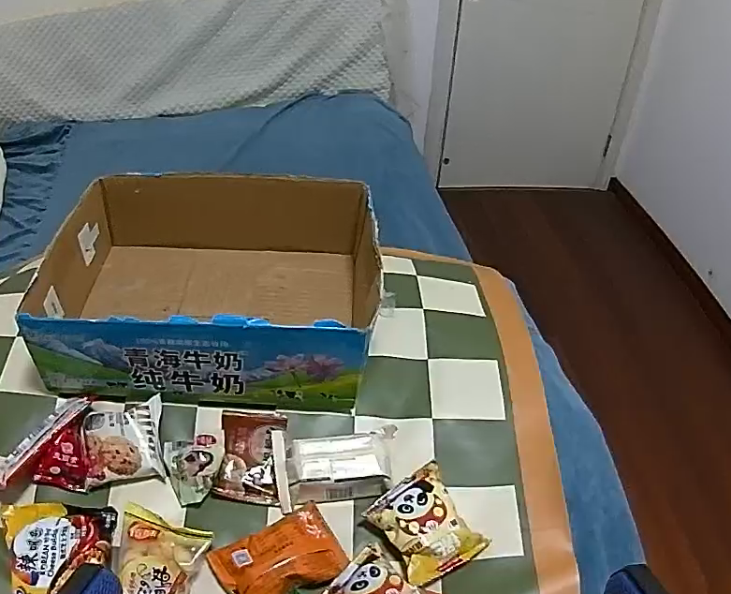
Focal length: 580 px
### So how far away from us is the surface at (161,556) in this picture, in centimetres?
That's 44.7 cm.

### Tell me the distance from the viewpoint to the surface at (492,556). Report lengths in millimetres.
Maybe 472 mm.

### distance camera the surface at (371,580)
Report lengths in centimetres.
Roughly 44.7 cm from the viewpoint.

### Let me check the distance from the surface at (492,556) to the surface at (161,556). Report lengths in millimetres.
Looks like 297 mm.

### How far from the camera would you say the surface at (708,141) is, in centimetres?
Approximately 184.9 cm.

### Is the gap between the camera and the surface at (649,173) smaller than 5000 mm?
yes

